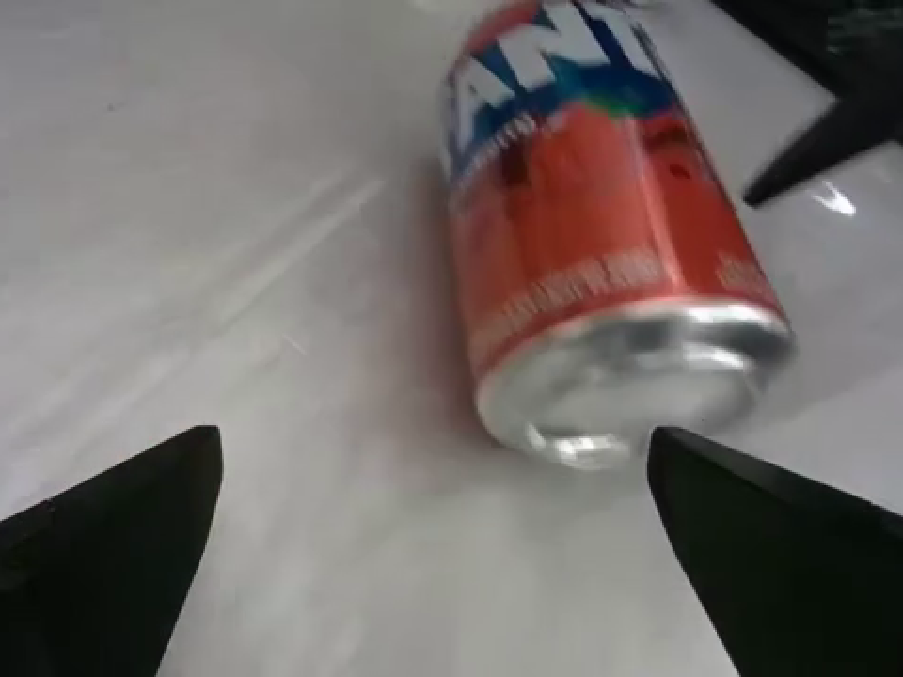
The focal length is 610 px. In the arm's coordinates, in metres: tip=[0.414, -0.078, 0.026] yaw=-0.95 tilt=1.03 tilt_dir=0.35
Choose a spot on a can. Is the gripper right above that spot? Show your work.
Can: pixel (631, 335)
Going straight down, the gripper lands at: (361, 509)
Error right in the picture ≈ 0.033 m
Error up in the picture ≈ 0.022 m
Picture right, in the arm's axes = (cos(yaw), sin(yaw)) = (cos(-0.95), sin(-0.95)) = (0.582, -0.813)
Picture up, in the arm's axes = (-sin(yaw), cos(yaw)) = (0.813, 0.582)
Move = error right · picture right + error up · picture up = 0.033 · (0.582, -0.813) + 0.022 · (0.813, 0.582) = (0.037, -0.014) m
New position = tip + move = (0.414, -0.078) + (0.037, -0.014) = (0.451, -0.092) m
Length of the move = √(0.037² + (-0.014)²) = 0.040 m
Lined up (within 0.02 m)? 0.040 ≥ 0.02, so no
